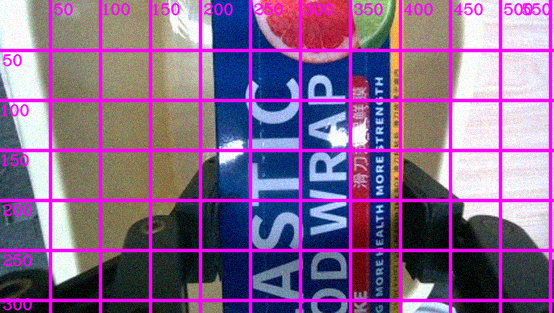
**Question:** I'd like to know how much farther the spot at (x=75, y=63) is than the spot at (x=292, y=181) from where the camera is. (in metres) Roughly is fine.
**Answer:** 0.03

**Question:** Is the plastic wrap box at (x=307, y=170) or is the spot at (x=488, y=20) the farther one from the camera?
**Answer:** spot at (x=488, y=20)

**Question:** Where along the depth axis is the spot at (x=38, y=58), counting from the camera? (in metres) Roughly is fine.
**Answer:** 0.09

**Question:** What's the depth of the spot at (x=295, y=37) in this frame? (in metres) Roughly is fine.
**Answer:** 0.08

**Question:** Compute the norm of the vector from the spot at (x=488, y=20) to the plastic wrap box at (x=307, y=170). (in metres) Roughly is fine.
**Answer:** 0.30

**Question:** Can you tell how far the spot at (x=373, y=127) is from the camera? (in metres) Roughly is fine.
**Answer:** 0.08

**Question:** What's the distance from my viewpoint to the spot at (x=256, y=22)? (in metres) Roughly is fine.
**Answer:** 0.08

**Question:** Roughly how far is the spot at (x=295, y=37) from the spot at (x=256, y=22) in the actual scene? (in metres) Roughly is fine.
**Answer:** 0.01

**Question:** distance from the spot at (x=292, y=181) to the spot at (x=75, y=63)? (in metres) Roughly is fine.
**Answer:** 0.10

